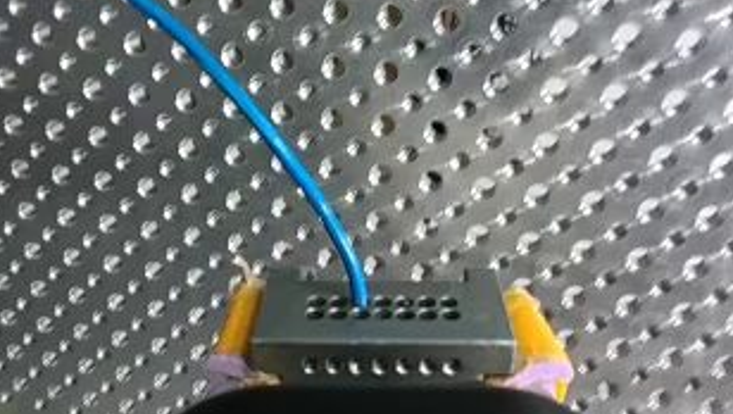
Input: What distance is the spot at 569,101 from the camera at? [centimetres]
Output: Approximately 24.9 centimetres.
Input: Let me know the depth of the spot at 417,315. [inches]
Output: Approximately 4.6 inches.
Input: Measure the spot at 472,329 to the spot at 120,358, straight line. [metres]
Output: Approximately 0.274 metres.
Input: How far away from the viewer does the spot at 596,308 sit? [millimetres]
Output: Approximately 278 millimetres.
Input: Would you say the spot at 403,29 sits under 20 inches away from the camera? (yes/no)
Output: Yes.
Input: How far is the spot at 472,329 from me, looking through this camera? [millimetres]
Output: Approximately 114 millimetres.
